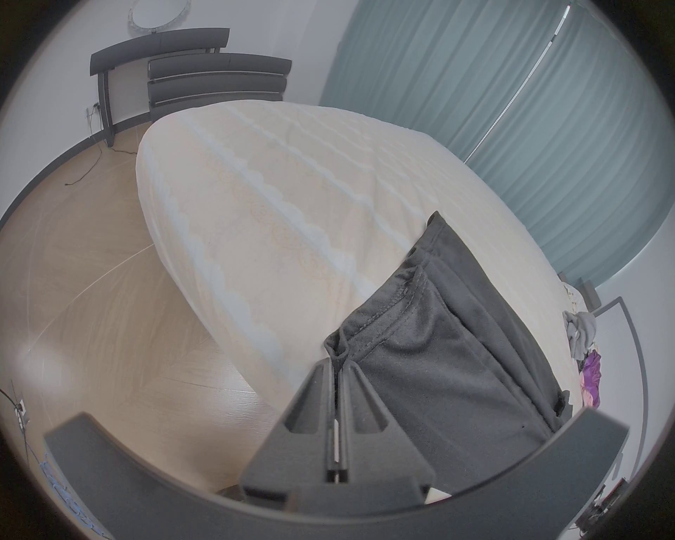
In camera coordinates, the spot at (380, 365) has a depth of 11 cm.
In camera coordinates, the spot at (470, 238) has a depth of 26 cm.
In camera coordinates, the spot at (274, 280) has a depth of 11 cm.
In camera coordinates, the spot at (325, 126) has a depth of 30 cm.
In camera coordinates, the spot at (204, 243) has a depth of 11 cm.
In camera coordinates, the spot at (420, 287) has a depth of 14 cm.
